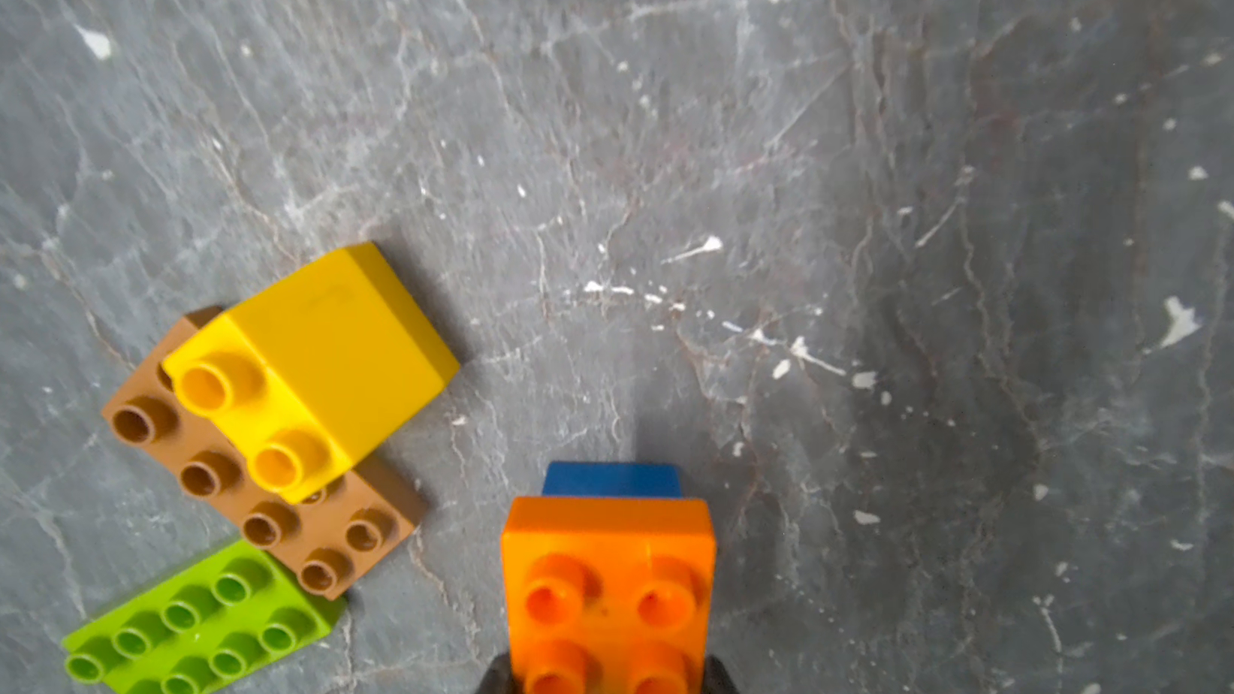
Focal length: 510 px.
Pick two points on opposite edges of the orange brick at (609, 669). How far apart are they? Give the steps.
Real span ≈ 3.1 cm
Edge pixels: (512, 669), (703, 669)
Span in pixels = 703 - 512 = 191 px
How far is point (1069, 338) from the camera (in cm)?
11.6
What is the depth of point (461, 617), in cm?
14.1
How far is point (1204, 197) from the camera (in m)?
0.106
